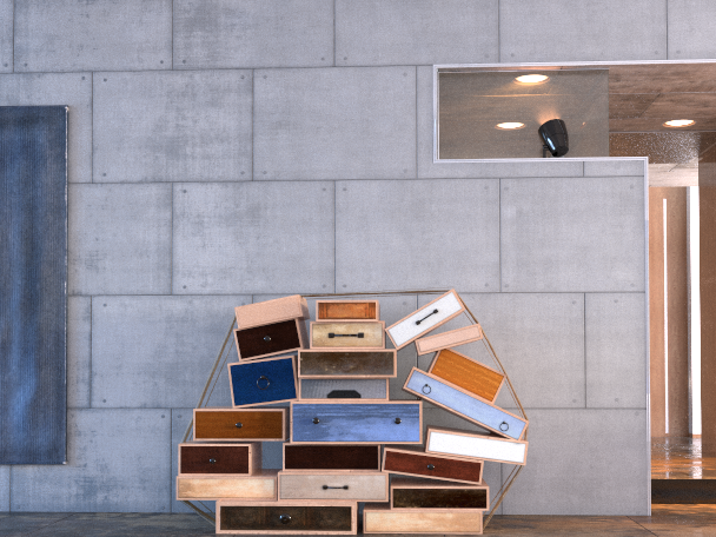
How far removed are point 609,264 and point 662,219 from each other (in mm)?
5242

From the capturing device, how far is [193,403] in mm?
6321

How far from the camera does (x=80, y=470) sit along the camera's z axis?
248 inches

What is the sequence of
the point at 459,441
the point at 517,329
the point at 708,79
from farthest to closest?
the point at 708,79, the point at 517,329, the point at 459,441

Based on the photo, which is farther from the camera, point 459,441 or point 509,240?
point 509,240

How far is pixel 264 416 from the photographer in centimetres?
562

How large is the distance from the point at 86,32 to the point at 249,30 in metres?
1.02

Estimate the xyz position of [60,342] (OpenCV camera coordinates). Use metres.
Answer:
(-1.83, 0.45, 6.36)

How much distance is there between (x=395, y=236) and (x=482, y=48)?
1.25 m

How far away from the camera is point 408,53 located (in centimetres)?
648

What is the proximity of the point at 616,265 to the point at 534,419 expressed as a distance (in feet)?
3.44

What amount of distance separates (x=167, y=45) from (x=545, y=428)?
3295mm

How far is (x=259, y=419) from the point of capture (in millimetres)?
5618

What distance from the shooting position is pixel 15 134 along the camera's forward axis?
6497 millimetres

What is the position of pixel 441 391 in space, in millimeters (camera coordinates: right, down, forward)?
(443, 657, 5538)

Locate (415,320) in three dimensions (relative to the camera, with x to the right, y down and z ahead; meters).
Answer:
(0.30, 0.28, 5.53)

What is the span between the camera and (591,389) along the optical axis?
6226 millimetres

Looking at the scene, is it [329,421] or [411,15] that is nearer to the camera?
[329,421]

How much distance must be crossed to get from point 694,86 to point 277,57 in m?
2.73

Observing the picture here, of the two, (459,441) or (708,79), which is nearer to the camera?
(459,441)

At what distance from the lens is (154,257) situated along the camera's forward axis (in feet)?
21.1

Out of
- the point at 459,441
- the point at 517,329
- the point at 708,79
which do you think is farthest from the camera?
the point at 708,79

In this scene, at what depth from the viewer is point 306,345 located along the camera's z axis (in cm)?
590
